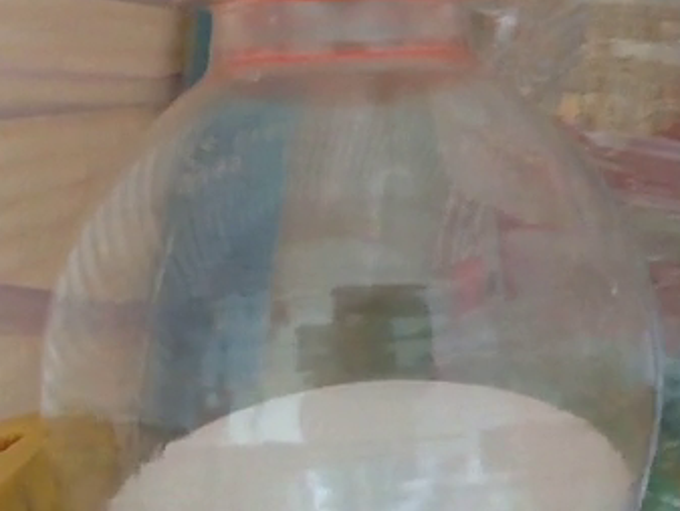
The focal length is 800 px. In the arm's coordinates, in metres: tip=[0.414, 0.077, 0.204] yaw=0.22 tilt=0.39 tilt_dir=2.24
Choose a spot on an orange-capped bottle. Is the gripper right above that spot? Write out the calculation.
Orange-capped bottle: at (350, 326)
Going straight down, the gripper lands at: (447, 439)
Error right in the image ≈ -0.005 m
Error up in the image ≈ 0.021 m
Image right, in the arm's axes = (cos(yaw), sin(yaw)) = (cos(0.22), sin(0.22)) = (0.976, 0.218)
Image up, in the arm's axes = (-sin(yaw), cos(yaw)) = (-0.218, 0.976)
Move = error right × image right + error up × image up = -0.005 × (0.976, 0.218) + 0.021 × (-0.218, 0.976) = (-0.009, 0.019) m
Target = tip + move = (0.414, 0.077) + (-0.009, 0.019) = (0.405, 0.096) m
Distance to move = √((-0.009)² + 0.019²) = 0.021 m
Lined up (within 0.02 m)? 0.021 ≥ 0.02, so no
